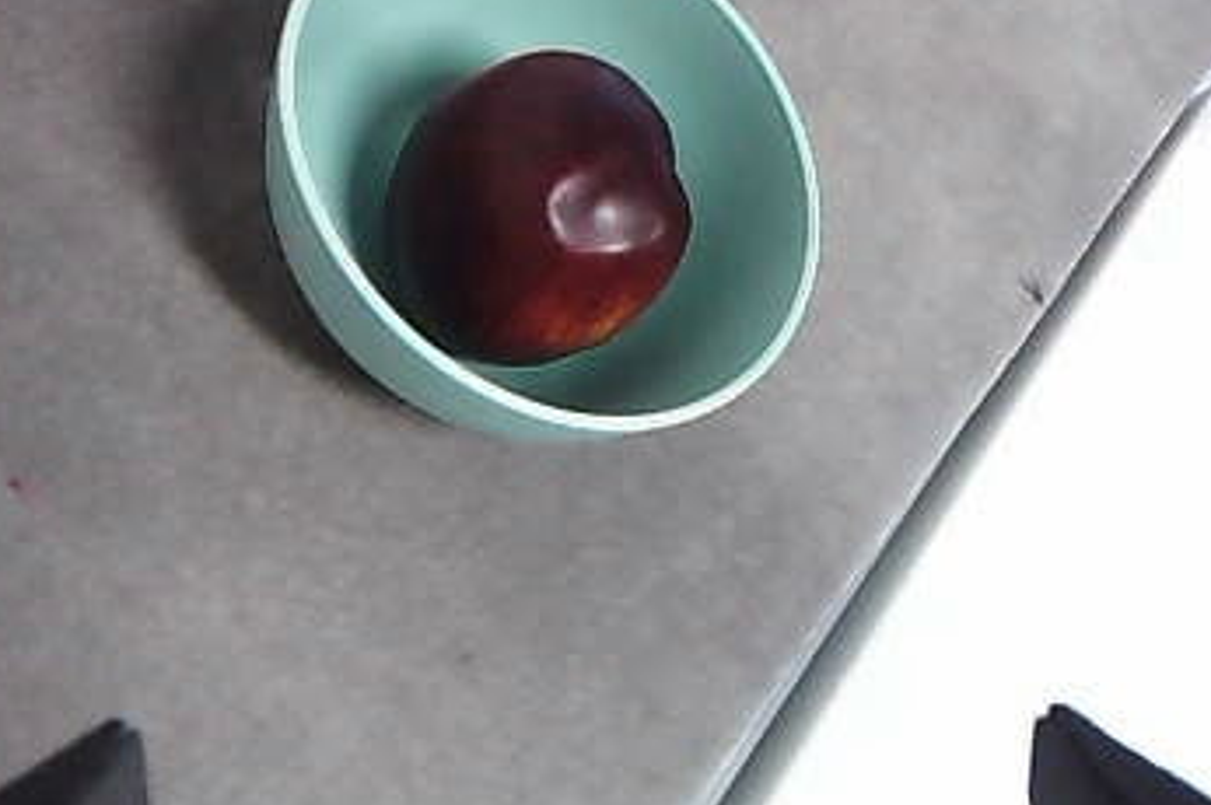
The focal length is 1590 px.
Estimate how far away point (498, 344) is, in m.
0.331
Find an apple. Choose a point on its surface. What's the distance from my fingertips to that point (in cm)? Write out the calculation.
Where the fingertips would meet: pixel (606, 758), depth ≈ 12.3 cm
Apple: pixel (540, 208), depth ≈ 31.1 cm
Ahead = object depth − fingertip depth = 31.1 − 12.3 = 18.8 cm
Right of the fingertips ≈ -1.1 cm
Down from the fingertips ≈ -6.3 cm
Distance = √(ahead² + right² + down²) = √(18.8² + (-1.1)² + (-6.3)²) = 19.9 cm
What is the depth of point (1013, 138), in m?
0.464
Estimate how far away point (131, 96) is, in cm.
33.6
